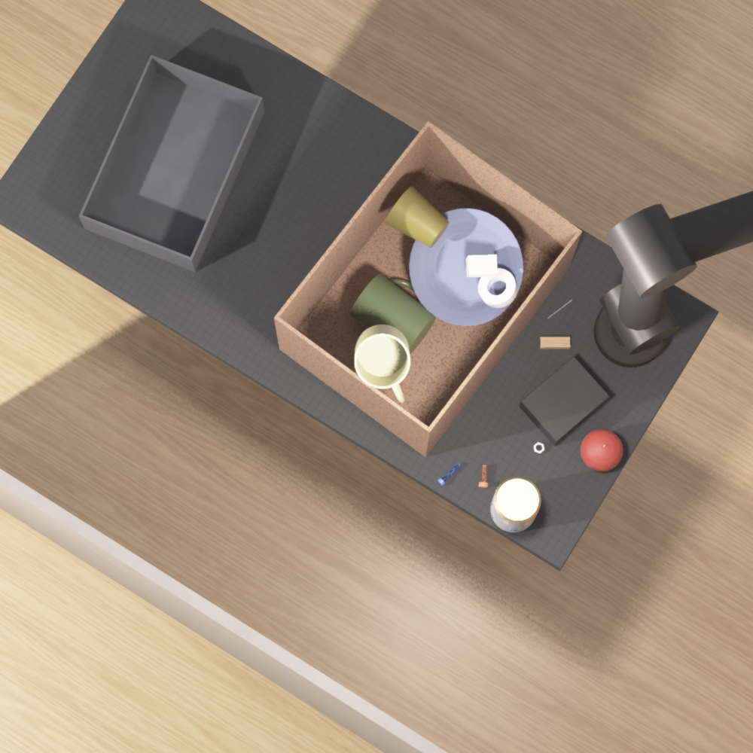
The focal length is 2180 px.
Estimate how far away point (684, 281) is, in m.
4.275
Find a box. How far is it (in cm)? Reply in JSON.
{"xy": [564, 400], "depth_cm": 352.5}
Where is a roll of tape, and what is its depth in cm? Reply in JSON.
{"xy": [502, 297], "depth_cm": 346.6}
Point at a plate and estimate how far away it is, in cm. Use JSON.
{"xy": [449, 267], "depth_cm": 353.3}
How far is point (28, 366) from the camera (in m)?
4.234
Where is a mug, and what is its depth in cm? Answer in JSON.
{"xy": [382, 358], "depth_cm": 342.0}
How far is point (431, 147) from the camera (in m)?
3.527
